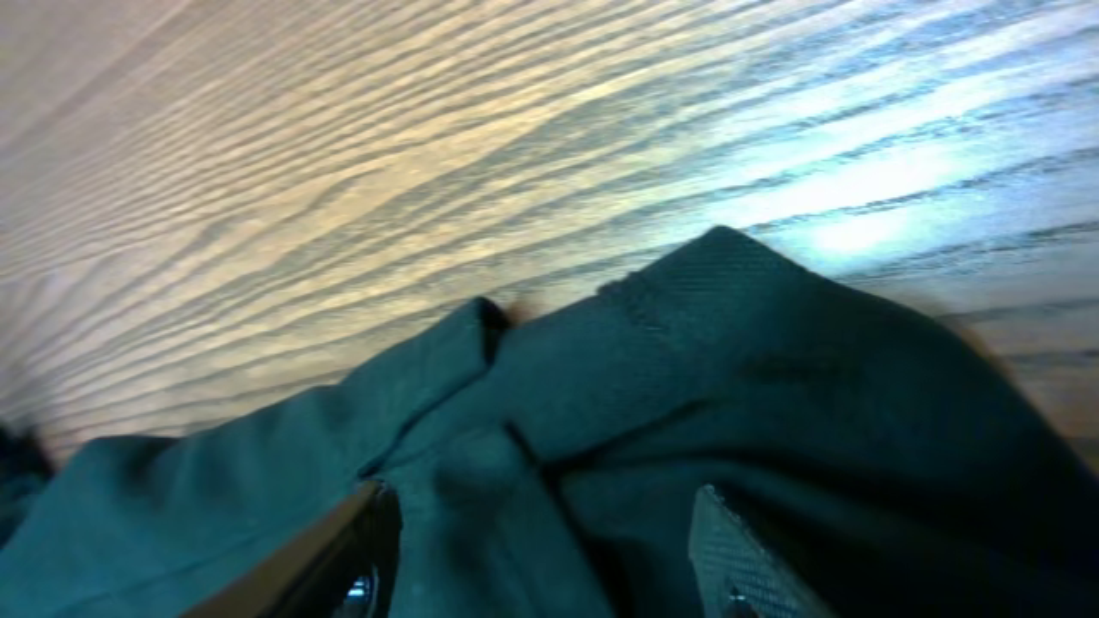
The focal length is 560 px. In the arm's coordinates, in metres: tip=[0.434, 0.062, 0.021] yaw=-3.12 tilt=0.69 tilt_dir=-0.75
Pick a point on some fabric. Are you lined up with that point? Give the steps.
Fabric: at (730, 376)
Going straight down, the gripper lands at: (601, 479)
Gap right in the image ≈ 0.025 m
Gap up in the image ≈ 0.022 m
Image right, in the arm's axes = (cos(yaw), sin(yaw)) = (cos(-3.12), sin(-3.12)) = (-1.000, -0.022)
Image up, in the arm's axes = (-sin(yaw), cos(yaw)) = (0.022, -1.000)
Move = gap right × image right + gap up × image up = 0.025 × (-1.000, -0.022) + 0.022 × (0.022, -1.000) = (-0.025, -0.023) m
New position = tip + move = (0.434, 0.062) + (-0.025, -0.023) = (0.409, 0.039) m
Length of the move = √((-0.025)² + (-0.023)²) = 0.034 m
Lined up (within 0.02 m)? 0.034 ≥ 0.02, so no
